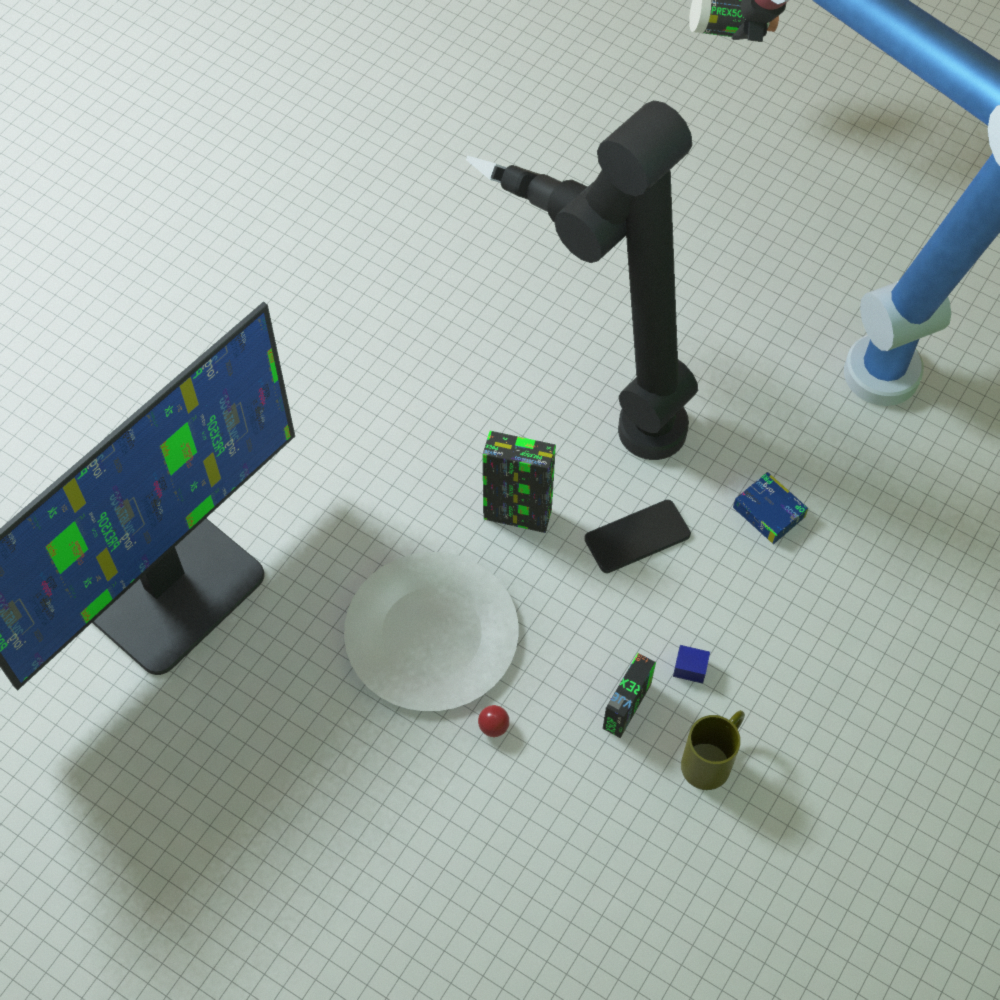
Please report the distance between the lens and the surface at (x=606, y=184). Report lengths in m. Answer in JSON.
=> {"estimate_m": 1.98}
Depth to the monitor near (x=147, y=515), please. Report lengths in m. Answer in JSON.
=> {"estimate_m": 2.09}
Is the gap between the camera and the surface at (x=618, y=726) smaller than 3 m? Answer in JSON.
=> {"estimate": true}
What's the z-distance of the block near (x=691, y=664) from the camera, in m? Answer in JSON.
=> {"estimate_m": 2.20}
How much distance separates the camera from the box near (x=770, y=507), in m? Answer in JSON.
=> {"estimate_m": 2.32}
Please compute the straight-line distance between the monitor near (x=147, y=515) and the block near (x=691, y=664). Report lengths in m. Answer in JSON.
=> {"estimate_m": 0.75}
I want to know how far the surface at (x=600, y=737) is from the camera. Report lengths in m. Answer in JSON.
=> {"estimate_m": 2.19}
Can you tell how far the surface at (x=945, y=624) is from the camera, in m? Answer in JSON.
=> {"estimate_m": 2.27}
